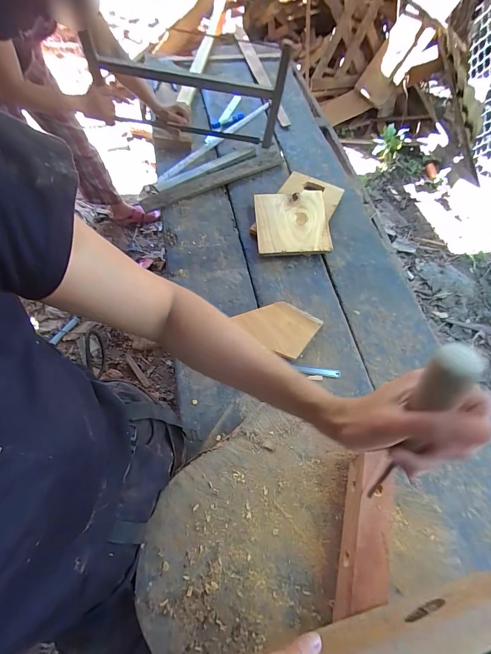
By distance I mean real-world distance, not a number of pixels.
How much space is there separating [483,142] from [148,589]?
270.2 cm

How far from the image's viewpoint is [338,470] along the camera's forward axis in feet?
1.458

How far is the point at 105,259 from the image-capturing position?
24.5 cm

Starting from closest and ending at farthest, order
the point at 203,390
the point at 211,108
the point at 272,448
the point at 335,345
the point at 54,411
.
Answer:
the point at 54,411
the point at 272,448
the point at 203,390
the point at 335,345
the point at 211,108

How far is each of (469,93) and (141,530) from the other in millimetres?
2466

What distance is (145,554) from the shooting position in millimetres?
377

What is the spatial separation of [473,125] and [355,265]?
1.825m

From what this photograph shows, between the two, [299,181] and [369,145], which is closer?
[299,181]

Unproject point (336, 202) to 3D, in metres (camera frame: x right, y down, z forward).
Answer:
(0.282, -0.383, 0.981)

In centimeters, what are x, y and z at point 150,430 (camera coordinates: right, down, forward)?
(-12.5, 13.8, 39.8)

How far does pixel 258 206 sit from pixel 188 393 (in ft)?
1.944

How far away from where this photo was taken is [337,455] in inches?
17.87

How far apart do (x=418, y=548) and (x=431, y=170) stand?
2.224m

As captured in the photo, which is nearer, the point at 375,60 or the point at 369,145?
the point at 375,60

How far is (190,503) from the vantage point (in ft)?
1.333

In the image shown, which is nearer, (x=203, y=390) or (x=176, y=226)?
(x=203, y=390)

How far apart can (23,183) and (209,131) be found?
1.072m

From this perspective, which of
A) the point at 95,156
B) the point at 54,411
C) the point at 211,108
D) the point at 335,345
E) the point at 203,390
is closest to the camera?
the point at 54,411

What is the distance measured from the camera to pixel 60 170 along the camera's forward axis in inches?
7.44

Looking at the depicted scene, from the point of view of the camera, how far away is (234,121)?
3.802ft

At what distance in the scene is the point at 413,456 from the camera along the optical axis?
242mm

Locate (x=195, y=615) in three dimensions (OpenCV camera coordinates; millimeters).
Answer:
(-60, 349, 353)

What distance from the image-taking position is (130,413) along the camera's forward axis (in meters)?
0.371
